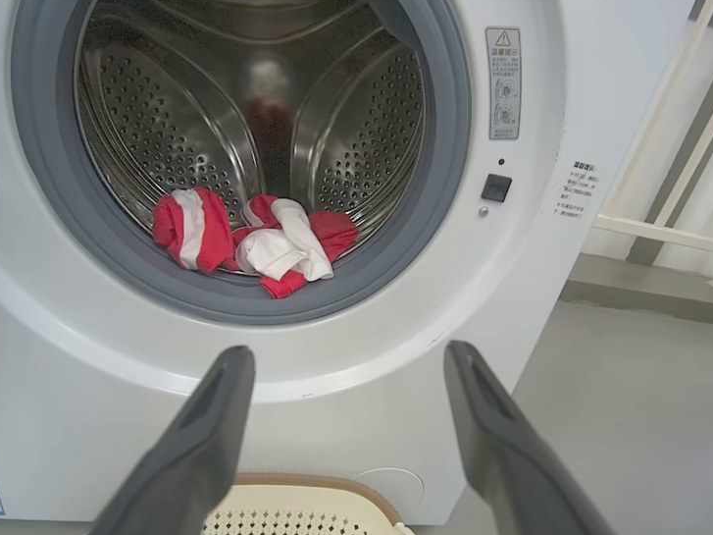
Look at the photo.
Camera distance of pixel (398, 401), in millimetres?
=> Approximately 459 millimetres.
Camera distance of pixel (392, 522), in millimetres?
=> Approximately 490 millimetres.
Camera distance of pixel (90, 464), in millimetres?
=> Approximately 450 millimetres.
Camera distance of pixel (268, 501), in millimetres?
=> Approximately 475 millimetres.
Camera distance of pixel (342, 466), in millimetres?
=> Approximately 498 millimetres.
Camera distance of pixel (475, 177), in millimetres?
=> Approximately 387 millimetres.
